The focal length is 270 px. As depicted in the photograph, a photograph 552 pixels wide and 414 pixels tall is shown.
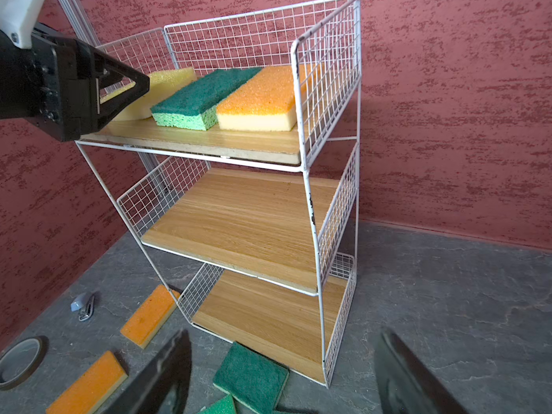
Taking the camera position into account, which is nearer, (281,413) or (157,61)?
(281,413)

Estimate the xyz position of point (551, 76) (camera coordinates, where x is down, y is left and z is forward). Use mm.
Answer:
(-187, -422, 394)

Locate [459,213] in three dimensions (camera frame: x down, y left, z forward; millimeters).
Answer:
(13, -413, 595)

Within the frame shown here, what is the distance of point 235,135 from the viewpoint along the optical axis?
0.758 feet

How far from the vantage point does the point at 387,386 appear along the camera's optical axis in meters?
0.09

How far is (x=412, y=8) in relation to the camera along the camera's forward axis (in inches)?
15.94

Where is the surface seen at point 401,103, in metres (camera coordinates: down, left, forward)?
(-0.187, -0.240, 0.500)

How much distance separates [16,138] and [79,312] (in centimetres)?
41.1

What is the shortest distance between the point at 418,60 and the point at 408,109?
82 millimetres

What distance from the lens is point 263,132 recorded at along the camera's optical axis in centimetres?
22.5

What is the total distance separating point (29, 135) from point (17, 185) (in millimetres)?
117

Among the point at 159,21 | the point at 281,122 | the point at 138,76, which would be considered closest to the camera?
the point at 281,122

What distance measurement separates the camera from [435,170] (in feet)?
1.82

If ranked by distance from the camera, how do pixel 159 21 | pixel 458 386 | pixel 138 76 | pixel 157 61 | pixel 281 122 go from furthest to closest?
pixel 157 61, pixel 159 21, pixel 458 386, pixel 138 76, pixel 281 122

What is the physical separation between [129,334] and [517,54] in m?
0.83

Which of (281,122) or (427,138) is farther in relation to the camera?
(427,138)

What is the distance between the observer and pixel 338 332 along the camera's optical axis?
49.3 centimetres

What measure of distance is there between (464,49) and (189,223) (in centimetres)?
51.0

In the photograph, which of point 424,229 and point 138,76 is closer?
point 138,76

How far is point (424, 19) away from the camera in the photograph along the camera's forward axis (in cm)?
40.8

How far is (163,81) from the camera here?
0.32m

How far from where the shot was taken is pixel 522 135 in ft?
1.49

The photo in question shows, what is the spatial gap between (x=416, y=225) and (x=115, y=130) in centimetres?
64.8
